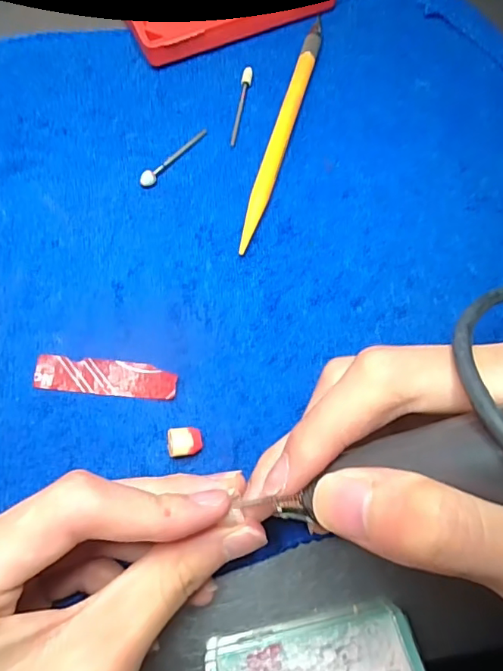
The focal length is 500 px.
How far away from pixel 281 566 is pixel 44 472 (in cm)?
10.0

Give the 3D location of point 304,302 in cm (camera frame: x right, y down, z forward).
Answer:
(2.3, -1.4, 22.2)

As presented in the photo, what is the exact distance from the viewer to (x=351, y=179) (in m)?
0.241

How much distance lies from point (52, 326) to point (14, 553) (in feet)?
0.361

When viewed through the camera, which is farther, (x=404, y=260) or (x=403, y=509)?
(x=404, y=260)

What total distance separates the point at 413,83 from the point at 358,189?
0.071 metres

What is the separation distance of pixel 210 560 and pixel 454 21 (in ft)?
0.951

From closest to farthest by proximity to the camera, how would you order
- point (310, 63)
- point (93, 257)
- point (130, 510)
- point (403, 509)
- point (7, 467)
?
point (403, 509), point (130, 510), point (7, 467), point (93, 257), point (310, 63)

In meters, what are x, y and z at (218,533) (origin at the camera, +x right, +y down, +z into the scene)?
(-0.011, 0.063, 0.161)

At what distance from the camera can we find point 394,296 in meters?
0.224

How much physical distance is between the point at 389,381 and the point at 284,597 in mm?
107

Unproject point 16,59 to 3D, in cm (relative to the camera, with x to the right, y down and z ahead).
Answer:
(-12.1, -14.2, 26.0)

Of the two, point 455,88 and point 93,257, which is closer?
point 93,257

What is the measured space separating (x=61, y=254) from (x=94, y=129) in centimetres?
6.8

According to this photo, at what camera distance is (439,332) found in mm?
219

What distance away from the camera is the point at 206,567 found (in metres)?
0.158

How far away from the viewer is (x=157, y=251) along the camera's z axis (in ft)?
0.745

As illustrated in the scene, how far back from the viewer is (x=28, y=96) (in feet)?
0.829

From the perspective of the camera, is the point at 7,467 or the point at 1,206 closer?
the point at 7,467

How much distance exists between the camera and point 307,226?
0.762 ft

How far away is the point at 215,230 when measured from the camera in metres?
0.231

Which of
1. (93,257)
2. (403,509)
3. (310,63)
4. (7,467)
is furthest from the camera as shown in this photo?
(310,63)

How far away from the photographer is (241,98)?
0.829ft
